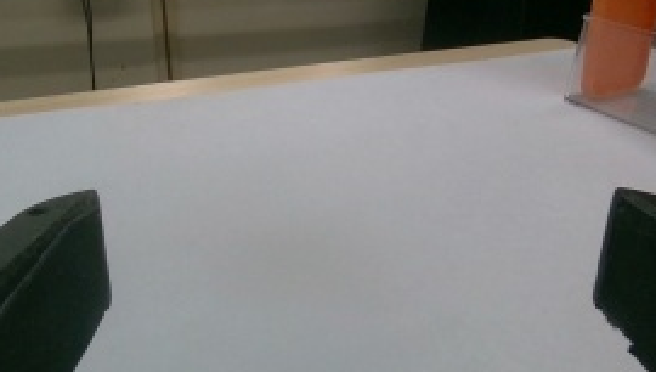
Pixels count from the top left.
Estimate the real-world distance between pixel x=564, y=54 and pixel x=594, y=134.

22.9 cm

What's the 3D distance pixel x=115, y=79 to pixel x=589, y=220?

140.5 cm

Would you say pixel x=594, y=134 or pixel x=115, y=79 is farther from the camera?

pixel x=115, y=79

How far back is pixel x=564, y=54 relative to pixel x=589, y=220, as seen by the camera?

29.8 cm

Depth estimate for pixel x=377, y=353, please.

21.2 cm

Estimate depth: pixel x=555, y=93.

49.0 cm

is pixel x=606, y=23 further away than 20 cm from cam
(Y/N)

Y

Distance between pixel x=377, y=353 and pixel x=606, y=23 please

35.4 cm

